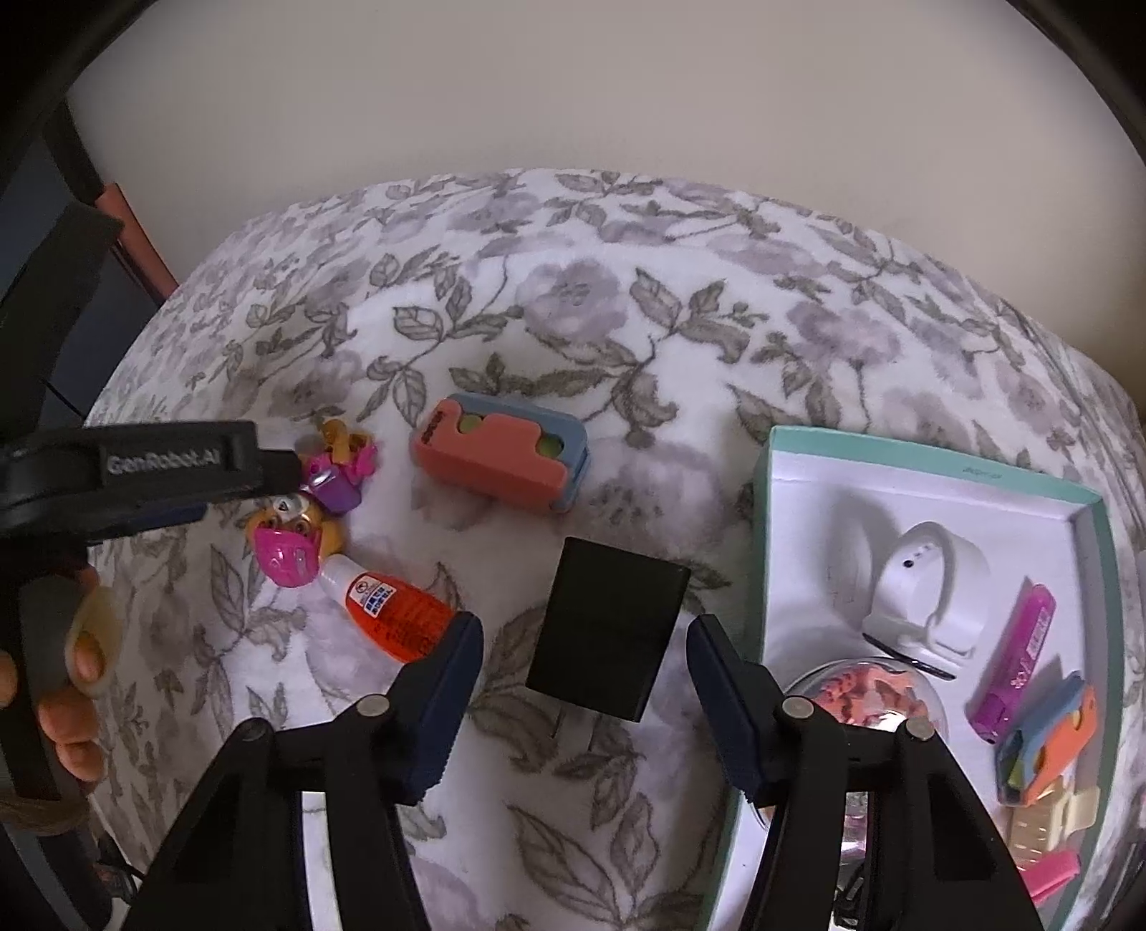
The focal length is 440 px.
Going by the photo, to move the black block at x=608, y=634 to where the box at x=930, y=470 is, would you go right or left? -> right
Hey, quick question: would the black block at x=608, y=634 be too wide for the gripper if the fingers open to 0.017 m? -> Yes.
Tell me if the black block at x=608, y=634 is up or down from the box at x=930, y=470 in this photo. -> down
